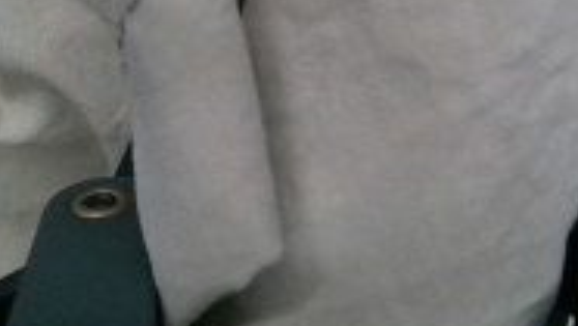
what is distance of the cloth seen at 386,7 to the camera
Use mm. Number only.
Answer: 62
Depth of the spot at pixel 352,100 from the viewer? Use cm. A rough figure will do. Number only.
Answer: 7
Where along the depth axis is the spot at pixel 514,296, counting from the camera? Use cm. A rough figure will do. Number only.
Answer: 7
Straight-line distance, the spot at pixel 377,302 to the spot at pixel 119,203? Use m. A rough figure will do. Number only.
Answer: 0.03
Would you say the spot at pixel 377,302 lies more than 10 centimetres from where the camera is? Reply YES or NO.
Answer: NO
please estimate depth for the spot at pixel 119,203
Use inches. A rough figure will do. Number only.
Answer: 3
